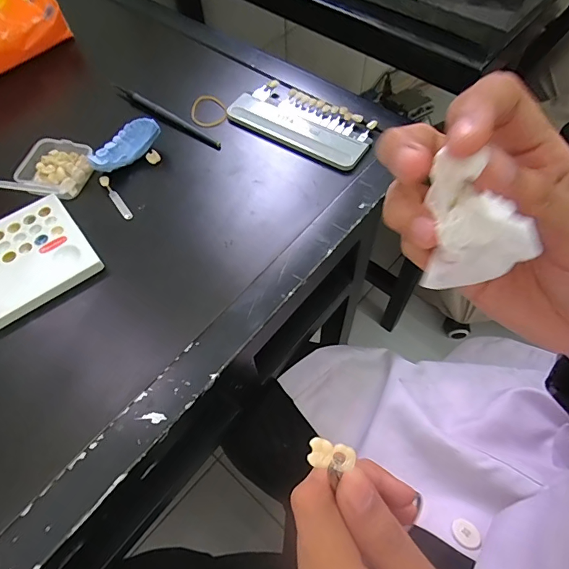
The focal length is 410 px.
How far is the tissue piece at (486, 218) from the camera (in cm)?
14.1
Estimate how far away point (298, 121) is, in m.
0.414
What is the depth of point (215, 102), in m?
0.442
